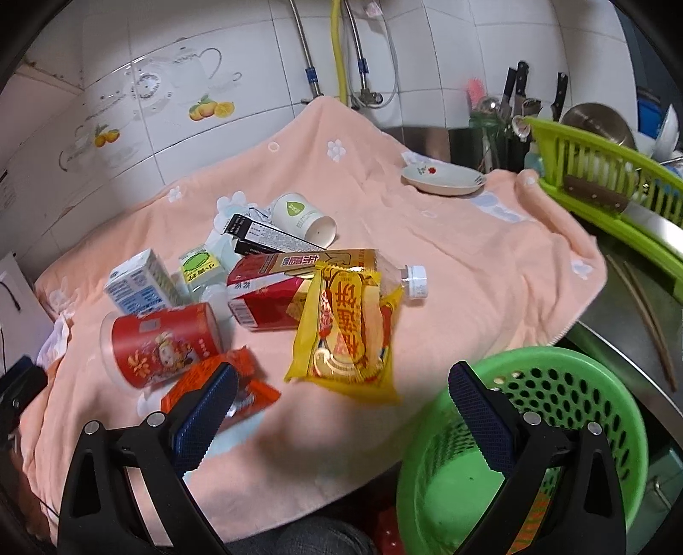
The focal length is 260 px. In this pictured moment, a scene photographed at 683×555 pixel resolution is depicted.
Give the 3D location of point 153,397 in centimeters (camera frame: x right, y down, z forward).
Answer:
(-19.8, 11.2, 20.8)

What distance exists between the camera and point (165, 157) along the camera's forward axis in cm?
41.0

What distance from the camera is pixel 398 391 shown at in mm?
187

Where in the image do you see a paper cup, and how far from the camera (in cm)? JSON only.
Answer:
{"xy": [303, 218], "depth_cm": 33.3}

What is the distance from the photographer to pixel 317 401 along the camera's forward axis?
0.191 meters

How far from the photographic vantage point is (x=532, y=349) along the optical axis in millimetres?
215

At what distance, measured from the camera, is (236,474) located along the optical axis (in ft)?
0.488

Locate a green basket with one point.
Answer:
(555, 410)

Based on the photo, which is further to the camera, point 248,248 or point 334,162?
point 334,162

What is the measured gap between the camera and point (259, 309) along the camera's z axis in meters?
0.229

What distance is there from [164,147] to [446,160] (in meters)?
0.664

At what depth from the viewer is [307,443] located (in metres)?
0.166

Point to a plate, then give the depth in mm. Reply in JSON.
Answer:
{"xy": [444, 179], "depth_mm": 517}

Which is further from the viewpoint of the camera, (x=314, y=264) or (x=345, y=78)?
(x=345, y=78)

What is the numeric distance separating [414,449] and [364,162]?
0.498 metres

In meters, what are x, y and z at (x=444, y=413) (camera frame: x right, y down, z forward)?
(0.090, 0.106, 0.197)

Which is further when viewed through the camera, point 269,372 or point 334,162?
point 334,162

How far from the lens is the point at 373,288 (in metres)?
0.173

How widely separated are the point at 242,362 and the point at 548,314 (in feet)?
0.997

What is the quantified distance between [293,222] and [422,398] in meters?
0.264
